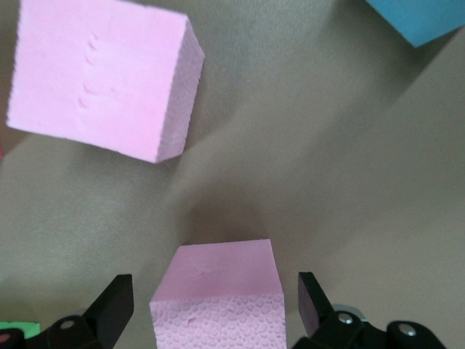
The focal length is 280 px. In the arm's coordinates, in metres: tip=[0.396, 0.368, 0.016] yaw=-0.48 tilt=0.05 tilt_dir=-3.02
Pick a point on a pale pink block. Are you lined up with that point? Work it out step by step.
Pale pink block: pixel (219, 298)
Going straight down, the gripper lands at: (215, 278)
Offset right in the image: about 0.005 m
Offset up in the image: about 0.013 m (as if seen from straight overhead; perspective puts the point's pixel below the landing spot)
Image right, in the arm's axes = (cos(yaw), sin(yaw)) = (cos(-0.48), sin(-0.48)) = (0.887, -0.462)
Image up, in the arm's axes = (-sin(yaw), cos(yaw)) = (0.462, 0.887)
Move = offset right * image right + offset up * image up = 0.005 * (0.887, -0.462) + 0.013 * (0.462, 0.887) = (0.010, 0.009) m
Target = tip + move = (0.396, 0.368) + (0.010, 0.009) = (0.406, 0.377) m
Length of the move = sqrt(0.010^2 + 0.009^2) = 0.013 m
Lined up (within 0.02 m)? 0.013 < 0.02, so yes
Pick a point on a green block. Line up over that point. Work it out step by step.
Green block: pixel (31, 329)
Going straight down, the gripper lands at: (215, 278)
Offset right in the image: about -0.125 m
Offset up in the image: about -0.044 m
Image right, in the arm's axes = (cos(yaw), sin(yaw)) = (cos(-0.48), sin(-0.48)) = (0.887, -0.462)
Image up, in the arm's axes = (-sin(yaw), cos(yaw)) = (0.462, 0.887)
Move = offset right * image right + offset up * image up = -0.125 * (0.887, -0.462) + (-0.044) * (0.462, 0.887) = (-0.131, 0.019) m
Target = tip + move = (0.396, 0.368) + (-0.131, 0.019) = (0.265, 0.387) m
Length of the move = sqrt((-0.131)^2 + 0.019^2) = 0.132 m
Already lined up (within 0.02 m)? 0.132 >= 0.02, so no
